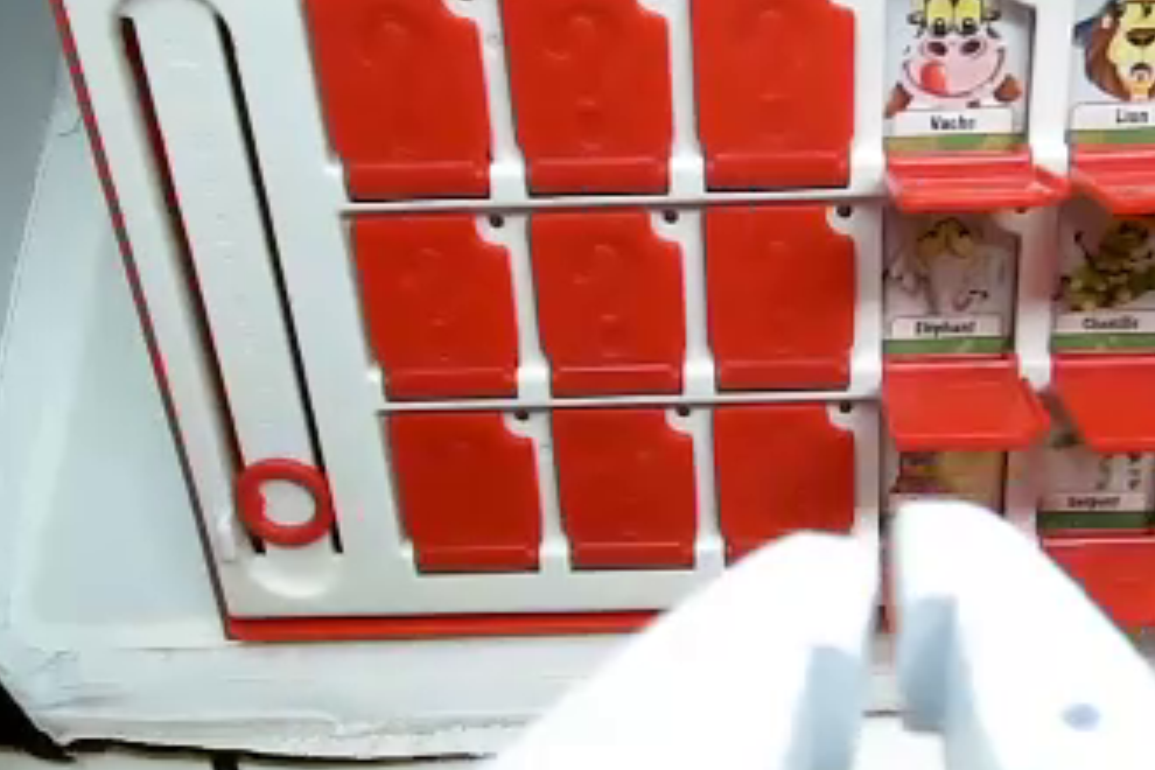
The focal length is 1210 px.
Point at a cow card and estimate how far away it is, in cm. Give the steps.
Location: (953, 26)
Opposite edges: (890, 59), (1027, 59)
Span in the image = 1027 − 890 = 137 px
Actual span ≈ 2.3 cm
Distance = focal length × actual span ÷ span in the image = 1210 × 2.3 ÷ 137 = 20.3 cm
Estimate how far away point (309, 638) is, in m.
0.256
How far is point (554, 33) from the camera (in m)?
0.201
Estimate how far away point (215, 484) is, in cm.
23.7
